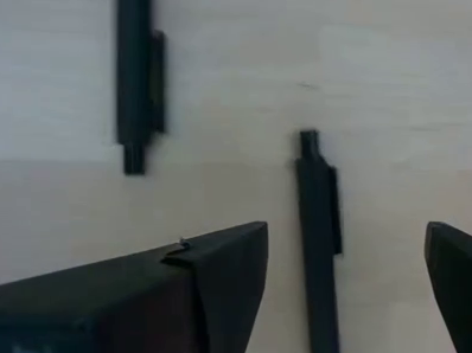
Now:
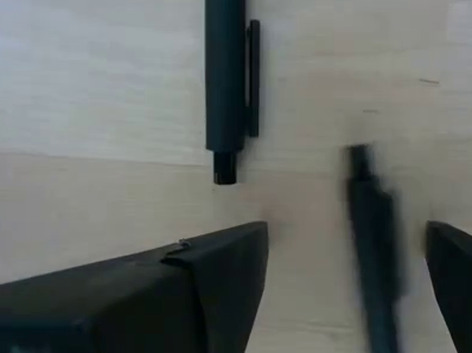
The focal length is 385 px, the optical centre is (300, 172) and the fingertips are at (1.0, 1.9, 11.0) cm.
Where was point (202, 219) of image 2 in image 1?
[109, 211]
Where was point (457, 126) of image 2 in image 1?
[335, 121]
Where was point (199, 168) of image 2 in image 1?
[103, 164]
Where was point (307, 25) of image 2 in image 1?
[204, 39]
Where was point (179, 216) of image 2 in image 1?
[84, 209]
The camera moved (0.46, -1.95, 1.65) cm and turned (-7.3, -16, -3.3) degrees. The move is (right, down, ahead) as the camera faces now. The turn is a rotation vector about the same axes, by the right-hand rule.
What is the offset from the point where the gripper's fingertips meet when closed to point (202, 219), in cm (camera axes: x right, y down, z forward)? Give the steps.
In image 1: (109, 211)
Lens distortion: small
Corrected for the turn = (109, 211) rotated by (7.3, 16, 3.3) degrees = (229, 153)
Parallax in y = 153 - 219 = -66 px
Pixels from centre = 153 - 172 = -19 px
Depth = (focal length * move down - pixels from centre * move ahead) / parallax = (385 * (-1.95) - (-19) * 1.65) / (-66) = (-750.75 - (-31.35)) / (-66) = -719.4 / (-66) = 10.9 cm
Right of the camera = (x - centre x) * depth / focal length = (202 - 300) * 10.9 / 385 = -2.8 cm
Down from the camera = (y - centre y) * depth / focal length = (219 - 172) * 10.9 / 385 = 1.3 cm
Offset = (right, down, depth) - fingertips = (-2.8, 1.3, 10.9) - (1.0, 1.9, 11.0) = (-3.8, -0.6, -0.1) cm
Between the fingers? maybe
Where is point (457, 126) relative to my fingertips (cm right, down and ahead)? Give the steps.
In image 1: (335, 121)
Lens distortion: small
Corrected for the turn = (335, 121) rotated by (7.3, 16, 3.3) degrees = (457, 70)
Parallax in y = 70 - 126 = -56 px
Pixels from centre = 70 - 172 = -102 px
Depth = (focal length * move down - pixels from centre * move ahead) / parallax = (385 * (-1.95) - (-102) * 1.65) / (-56) = (-750.75 - (-168.3)) / (-56) = -582.45 / (-56) = 10.4 cm
Right of the camera = (x - centre x) * depth / focal length = (457 - 300) * 10.4 / 385 = 4.2 cm
Down from the camera = (y - centre y) * depth / focal length = (126 - 172) * 10.4 / 385 = -1.2 cm
Offset = (right, down, depth) - fingertips = (4.2, -1.2, 10.4) - (1.0, 1.9, 11.0) = (3.2, -3.1, -0.6) cm
Between the fingers? no
